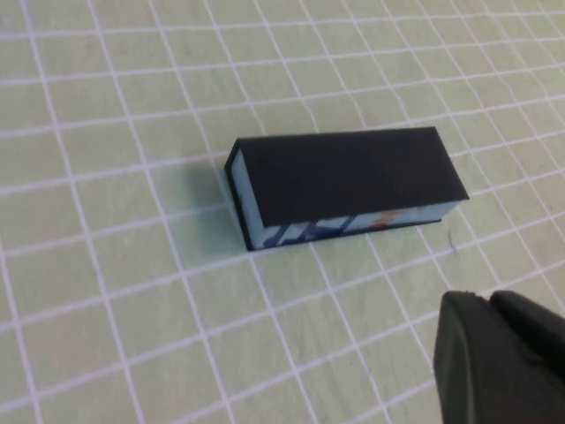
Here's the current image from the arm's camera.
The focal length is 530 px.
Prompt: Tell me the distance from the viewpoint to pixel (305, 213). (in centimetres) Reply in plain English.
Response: Looking through the camera, pixel (305, 213) is about 33.6 centimetres away.

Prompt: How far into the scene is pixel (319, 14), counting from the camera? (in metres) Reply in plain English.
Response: The depth of pixel (319, 14) is 0.493 metres.

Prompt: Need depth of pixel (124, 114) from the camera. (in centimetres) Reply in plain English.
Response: Measured from the camera, pixel (124, 114) is 37.7 centimetres away.

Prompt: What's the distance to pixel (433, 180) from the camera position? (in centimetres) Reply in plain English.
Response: Pixel (433, 180) lies at roughly 38.5 centimetres from the camera.

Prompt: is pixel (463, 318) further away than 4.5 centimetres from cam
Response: yes

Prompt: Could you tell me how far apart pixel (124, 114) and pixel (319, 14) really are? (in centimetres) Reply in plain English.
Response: Taking depth into account, pixel (124, 114) and pixel (319, 14) are 21.9 centimetres apart.

